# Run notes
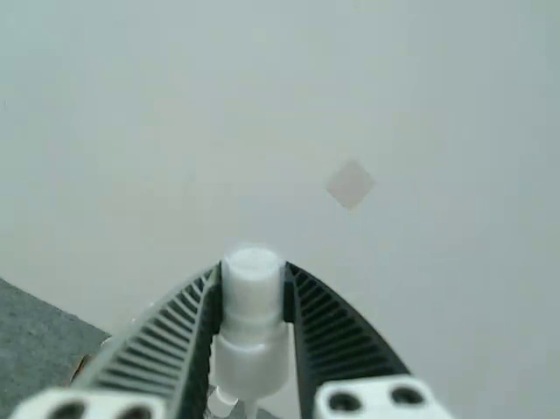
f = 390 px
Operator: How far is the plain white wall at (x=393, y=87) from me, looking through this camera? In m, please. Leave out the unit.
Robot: 0.507
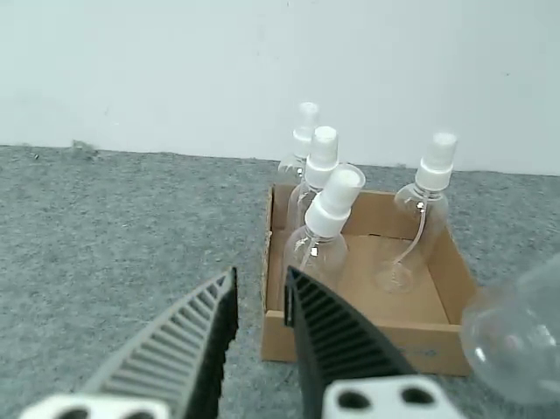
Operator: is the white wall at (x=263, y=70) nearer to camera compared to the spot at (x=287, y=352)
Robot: no
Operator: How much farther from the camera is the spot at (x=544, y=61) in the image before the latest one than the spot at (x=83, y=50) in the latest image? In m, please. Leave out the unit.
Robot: 0.135
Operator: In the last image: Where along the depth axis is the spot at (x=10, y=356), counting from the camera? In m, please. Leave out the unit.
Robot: 0.265
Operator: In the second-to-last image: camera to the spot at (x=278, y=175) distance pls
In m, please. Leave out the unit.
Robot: 0.506
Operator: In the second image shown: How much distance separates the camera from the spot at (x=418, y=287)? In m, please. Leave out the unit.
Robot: 0.337
